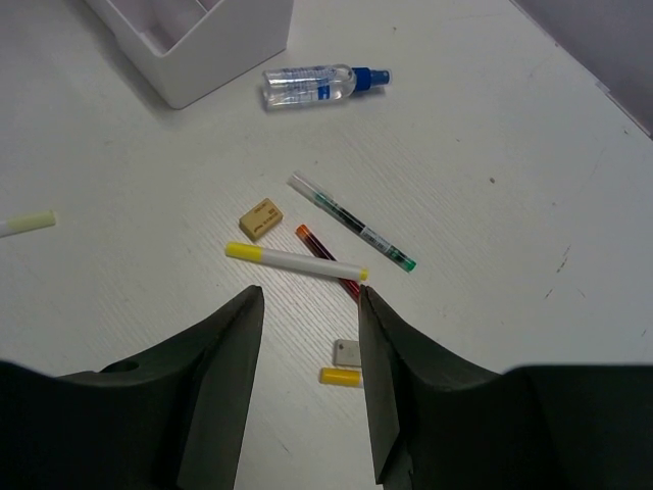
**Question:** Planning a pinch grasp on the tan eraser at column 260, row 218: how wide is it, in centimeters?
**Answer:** 2.4

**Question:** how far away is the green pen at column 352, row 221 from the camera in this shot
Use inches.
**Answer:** 14.5

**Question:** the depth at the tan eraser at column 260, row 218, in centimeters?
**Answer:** 35.0

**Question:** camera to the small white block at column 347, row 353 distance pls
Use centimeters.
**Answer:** 33.2

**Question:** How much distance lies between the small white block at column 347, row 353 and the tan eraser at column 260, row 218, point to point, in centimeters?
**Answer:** 13.7

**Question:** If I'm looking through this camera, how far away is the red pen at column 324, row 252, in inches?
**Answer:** 14.1

